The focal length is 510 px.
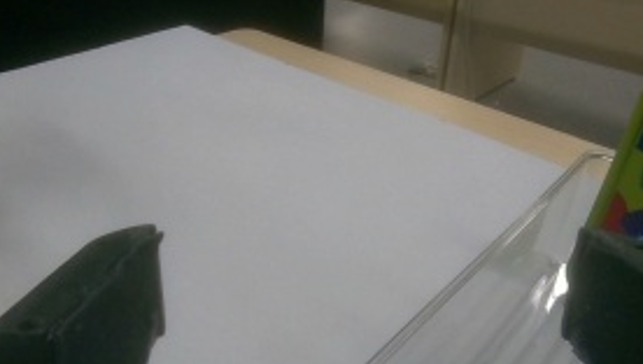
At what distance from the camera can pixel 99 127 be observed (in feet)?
1.428

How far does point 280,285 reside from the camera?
279mm

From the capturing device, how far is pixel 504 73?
7.073 ft

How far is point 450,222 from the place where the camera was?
328 mm

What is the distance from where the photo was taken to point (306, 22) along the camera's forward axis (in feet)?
5.090

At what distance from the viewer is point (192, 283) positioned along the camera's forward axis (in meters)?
0.279

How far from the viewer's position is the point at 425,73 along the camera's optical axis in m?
2.277

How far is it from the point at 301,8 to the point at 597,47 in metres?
0.877

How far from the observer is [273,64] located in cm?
56.1

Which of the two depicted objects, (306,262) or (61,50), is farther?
(61,50)

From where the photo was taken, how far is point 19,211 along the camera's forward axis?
13.20 inches

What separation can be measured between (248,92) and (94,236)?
0.232 metres

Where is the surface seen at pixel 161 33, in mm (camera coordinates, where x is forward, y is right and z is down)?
(638, -198, -182)

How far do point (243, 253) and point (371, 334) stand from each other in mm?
95

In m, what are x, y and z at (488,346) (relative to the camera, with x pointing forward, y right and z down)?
(0.243, 0.081, 0.080)

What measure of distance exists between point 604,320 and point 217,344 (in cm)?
19.5

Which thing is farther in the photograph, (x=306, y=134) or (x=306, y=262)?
(x=306, y=134)

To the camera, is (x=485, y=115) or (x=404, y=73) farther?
(x=404, y=73)

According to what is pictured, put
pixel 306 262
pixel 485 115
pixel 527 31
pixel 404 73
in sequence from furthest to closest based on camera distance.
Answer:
1. pixel 404 73
2. pixel 527 31
3. pixel 485 115
4. pixel 306 262

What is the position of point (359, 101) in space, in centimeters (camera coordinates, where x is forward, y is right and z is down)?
(48.4, 3.6, -7.5)

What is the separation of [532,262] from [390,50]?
92.10 inches

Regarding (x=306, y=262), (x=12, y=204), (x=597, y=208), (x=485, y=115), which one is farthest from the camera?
(x=485, y=115)

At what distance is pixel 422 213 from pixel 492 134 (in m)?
0.172
